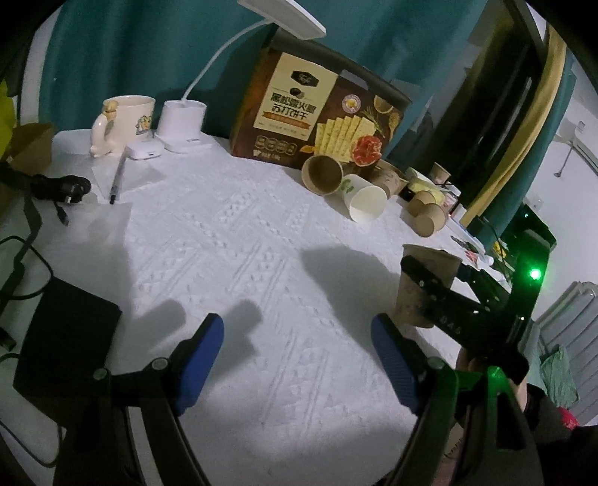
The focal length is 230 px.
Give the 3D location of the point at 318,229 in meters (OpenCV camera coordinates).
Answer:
(0.032, -0.036, 0.324)

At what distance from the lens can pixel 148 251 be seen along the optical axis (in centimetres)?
18.3

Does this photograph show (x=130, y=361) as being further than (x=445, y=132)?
No

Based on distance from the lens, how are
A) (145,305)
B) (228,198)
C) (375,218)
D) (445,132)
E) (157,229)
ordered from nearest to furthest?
(145,305), (157,229), (228,198), (375,218), (445,132)

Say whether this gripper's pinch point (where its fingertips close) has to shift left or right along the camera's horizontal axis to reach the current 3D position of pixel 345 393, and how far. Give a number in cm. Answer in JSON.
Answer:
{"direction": "right", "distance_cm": 4.2}

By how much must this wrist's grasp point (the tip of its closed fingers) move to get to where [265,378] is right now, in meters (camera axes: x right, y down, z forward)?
(-0.023, 0.057, 0.024)

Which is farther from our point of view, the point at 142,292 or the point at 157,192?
the point at 157,192

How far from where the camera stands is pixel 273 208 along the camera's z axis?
1.033 ft

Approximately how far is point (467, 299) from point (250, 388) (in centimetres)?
19.8

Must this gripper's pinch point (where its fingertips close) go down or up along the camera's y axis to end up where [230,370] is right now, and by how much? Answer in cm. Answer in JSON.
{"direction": "down", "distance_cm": 4.9}

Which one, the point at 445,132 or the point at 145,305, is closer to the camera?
the point at 145,305

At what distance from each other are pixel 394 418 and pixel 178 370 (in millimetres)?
198

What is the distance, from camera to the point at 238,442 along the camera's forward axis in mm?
112

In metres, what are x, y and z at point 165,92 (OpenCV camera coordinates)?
(-0.262, -0.324, 0.315)

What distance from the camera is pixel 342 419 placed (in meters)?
0.15

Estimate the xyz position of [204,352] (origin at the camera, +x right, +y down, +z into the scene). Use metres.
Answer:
(-0.040, 0.043, 0.089)

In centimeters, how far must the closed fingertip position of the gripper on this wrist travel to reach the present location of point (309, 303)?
9.5

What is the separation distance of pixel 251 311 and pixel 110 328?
120 millimetres

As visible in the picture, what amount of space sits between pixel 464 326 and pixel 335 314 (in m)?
0.13

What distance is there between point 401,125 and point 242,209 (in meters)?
0.53

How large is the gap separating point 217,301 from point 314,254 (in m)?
0.14

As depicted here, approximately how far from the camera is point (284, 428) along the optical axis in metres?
0.13

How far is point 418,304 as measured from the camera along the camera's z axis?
214 mm

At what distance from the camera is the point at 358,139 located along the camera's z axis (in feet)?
1.43

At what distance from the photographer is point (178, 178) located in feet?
0.91

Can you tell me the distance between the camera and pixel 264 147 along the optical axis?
1.296ft

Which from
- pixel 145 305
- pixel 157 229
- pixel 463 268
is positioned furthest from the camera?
pixel 463 268
